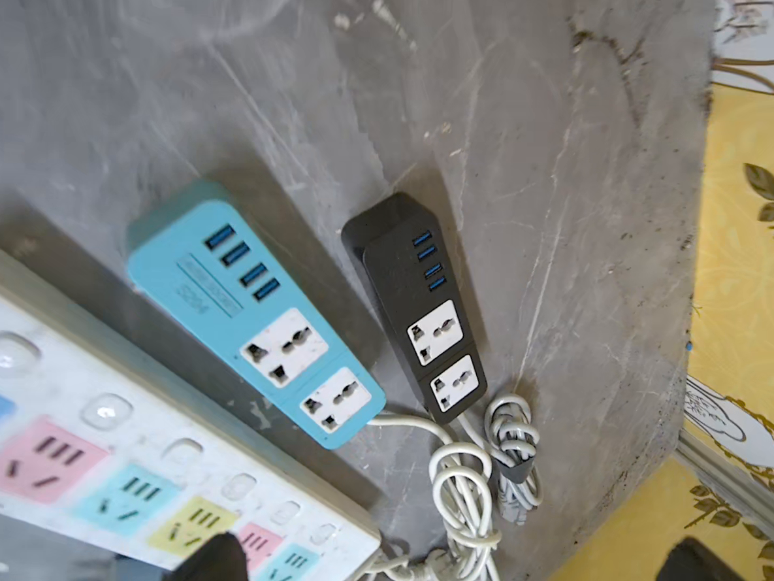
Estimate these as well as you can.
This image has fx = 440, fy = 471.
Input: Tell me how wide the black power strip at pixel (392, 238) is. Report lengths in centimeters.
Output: 5.0 centimeters
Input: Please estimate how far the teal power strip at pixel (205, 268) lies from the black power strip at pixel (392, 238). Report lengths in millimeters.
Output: 88 millimeters
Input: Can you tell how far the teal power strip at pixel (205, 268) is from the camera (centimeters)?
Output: 18.7 centimeters
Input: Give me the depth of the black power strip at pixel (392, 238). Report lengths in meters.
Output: 0.229 meters
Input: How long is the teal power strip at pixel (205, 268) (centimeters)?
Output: 15.9 centimeters
